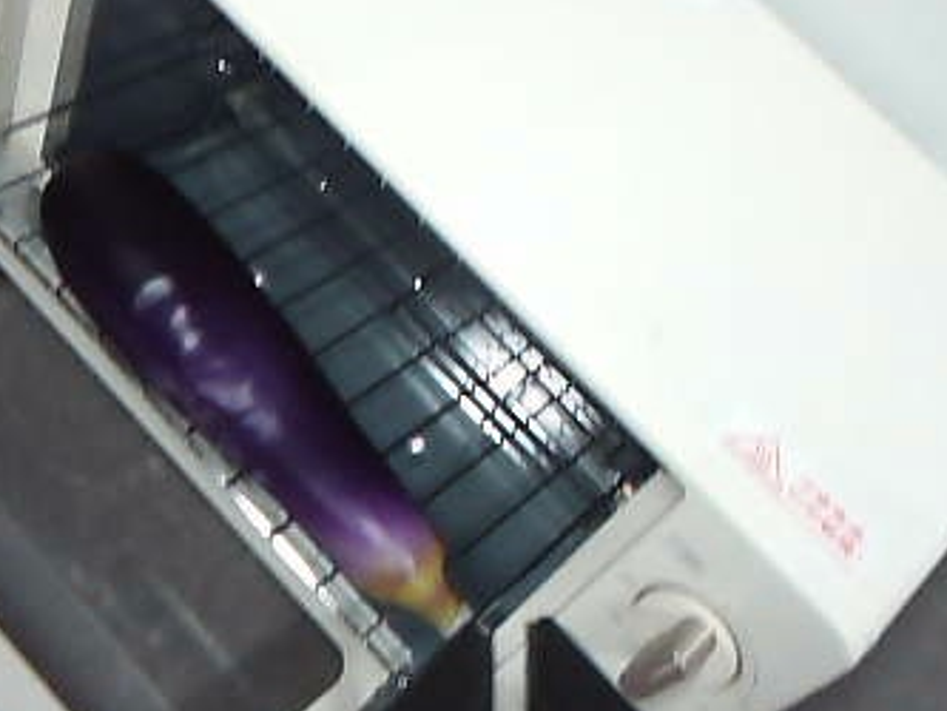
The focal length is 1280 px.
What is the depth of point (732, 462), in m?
0.354
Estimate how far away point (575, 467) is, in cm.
57.9
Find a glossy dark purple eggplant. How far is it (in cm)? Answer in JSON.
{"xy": [143, 257], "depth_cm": 45.4}
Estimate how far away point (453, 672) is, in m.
0.108
